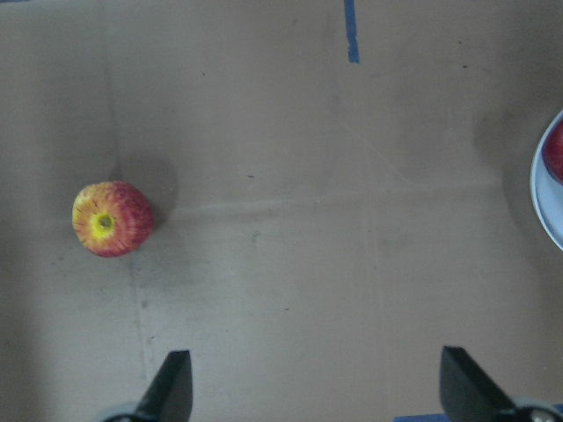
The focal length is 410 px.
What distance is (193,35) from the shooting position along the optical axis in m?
0.410

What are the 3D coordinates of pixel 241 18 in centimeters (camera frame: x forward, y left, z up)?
(40.8, 4.6, 19.0)

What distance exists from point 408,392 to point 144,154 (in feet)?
1.212

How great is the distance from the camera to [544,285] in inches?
16.31

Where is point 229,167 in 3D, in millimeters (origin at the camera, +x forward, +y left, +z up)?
(416, 59, 42)

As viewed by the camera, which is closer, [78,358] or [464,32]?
[464,32]

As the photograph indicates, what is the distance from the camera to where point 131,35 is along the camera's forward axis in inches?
16.20

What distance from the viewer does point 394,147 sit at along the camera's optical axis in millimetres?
410

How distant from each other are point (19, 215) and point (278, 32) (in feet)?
1.079

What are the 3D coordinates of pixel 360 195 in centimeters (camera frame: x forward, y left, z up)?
(41.4, -7.5, 1.3)

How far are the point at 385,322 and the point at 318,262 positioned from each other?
9.3 centimetres

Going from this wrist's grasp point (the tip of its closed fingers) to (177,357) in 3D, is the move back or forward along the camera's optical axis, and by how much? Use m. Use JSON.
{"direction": "back", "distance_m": 0.019}

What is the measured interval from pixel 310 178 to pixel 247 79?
0.386 ft

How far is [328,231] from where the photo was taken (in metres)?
0.417

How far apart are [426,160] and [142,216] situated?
0.282 m

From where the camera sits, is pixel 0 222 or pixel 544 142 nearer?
pixel 544 142

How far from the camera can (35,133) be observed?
1.376 feet

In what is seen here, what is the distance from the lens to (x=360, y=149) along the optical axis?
0.411 m

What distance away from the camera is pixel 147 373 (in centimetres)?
43.1

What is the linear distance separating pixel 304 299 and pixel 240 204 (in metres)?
0.119

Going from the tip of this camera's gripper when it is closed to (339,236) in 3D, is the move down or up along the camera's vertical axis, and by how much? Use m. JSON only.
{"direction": "up", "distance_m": 0.031}

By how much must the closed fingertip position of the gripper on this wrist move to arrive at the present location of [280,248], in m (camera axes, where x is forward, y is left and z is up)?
(0.260, 0.018, 0.019)

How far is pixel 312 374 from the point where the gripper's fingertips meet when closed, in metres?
0.291

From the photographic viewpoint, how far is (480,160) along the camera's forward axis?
1.341 feet
